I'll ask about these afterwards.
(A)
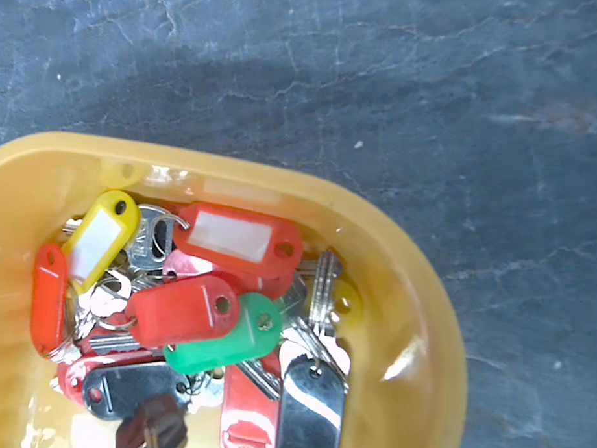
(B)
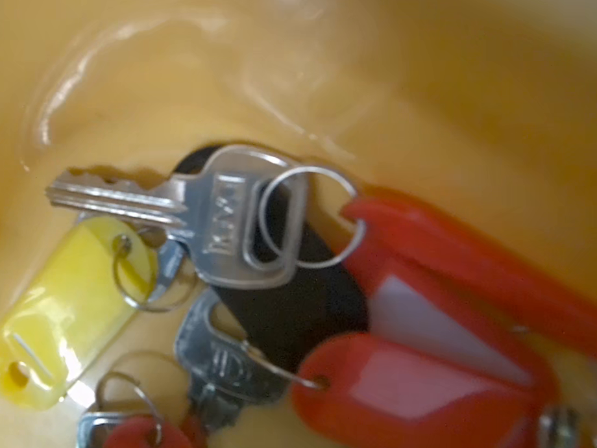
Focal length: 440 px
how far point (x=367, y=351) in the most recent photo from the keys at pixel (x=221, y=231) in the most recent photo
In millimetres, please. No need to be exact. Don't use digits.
thirty-two millimetres
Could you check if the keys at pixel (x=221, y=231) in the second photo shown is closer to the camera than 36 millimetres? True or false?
false
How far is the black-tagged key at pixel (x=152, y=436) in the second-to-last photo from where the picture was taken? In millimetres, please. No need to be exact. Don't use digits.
one hundred ten millimetres
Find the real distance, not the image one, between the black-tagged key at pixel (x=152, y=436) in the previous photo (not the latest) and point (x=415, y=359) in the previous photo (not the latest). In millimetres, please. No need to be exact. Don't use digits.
seventy-one millimetres
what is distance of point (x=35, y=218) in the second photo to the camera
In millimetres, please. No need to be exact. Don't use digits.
eighty-four millimetres
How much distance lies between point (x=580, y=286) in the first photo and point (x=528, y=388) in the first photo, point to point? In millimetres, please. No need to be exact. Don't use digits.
thirty-seven millimetres
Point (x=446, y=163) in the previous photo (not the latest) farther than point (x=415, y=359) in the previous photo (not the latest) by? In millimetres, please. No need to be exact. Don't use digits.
sixty-two millimetres
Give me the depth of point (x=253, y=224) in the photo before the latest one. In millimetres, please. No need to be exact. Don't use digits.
one hundred sixty-one millimetres
